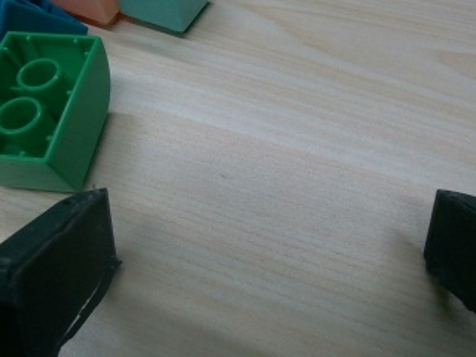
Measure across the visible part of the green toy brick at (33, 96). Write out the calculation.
True size ≈ 5.2 cm
Endpoints: (3, 185), (55, 35)
Size in pixels = √((55 − 3)² + (185 − 35)²) = 159 px
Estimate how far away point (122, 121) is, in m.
0.121
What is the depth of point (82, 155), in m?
0.102
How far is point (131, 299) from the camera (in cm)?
9.2
